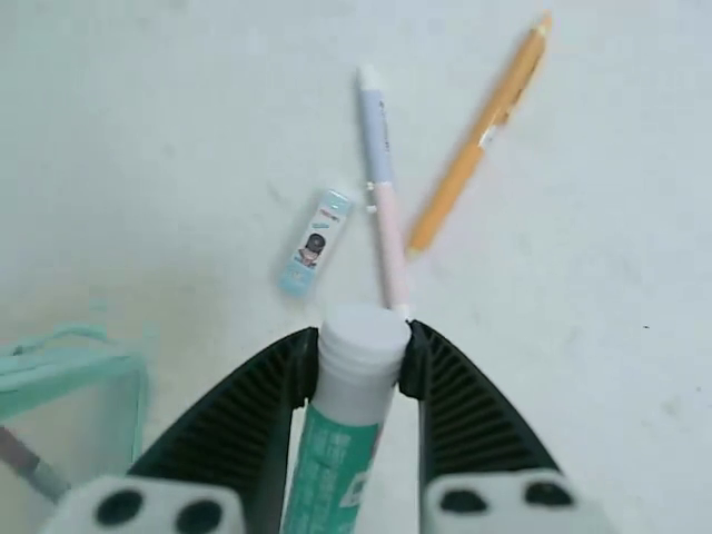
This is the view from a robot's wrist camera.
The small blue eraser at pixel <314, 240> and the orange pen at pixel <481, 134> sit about 10.2 centimetres from each other.
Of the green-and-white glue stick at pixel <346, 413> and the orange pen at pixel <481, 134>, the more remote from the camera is the orange pen.
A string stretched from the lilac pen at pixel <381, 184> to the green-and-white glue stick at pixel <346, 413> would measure 15.7 centimetres.
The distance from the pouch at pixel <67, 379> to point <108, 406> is 2.7 centimetres.
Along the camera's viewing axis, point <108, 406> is 28.9 centimetres out.
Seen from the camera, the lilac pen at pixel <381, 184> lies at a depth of 25.8 centimetres.
